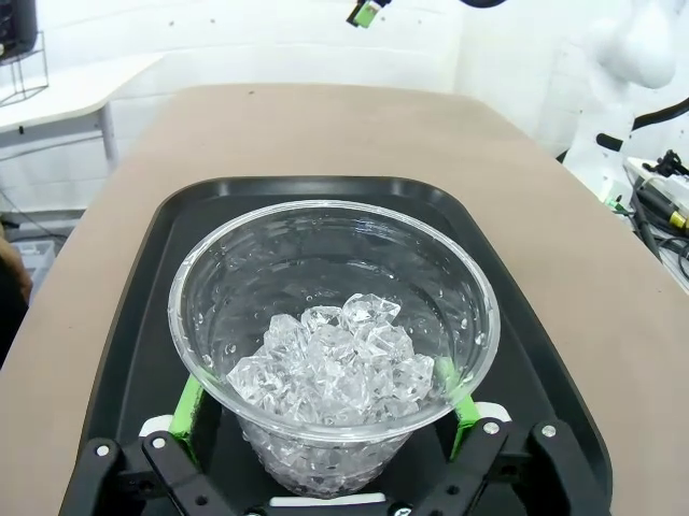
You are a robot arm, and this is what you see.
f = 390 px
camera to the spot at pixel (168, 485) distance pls 7.3 cm.
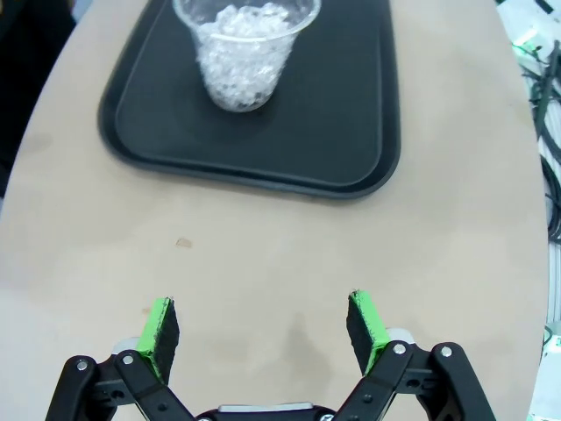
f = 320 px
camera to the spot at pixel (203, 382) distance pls 21.3 cm.
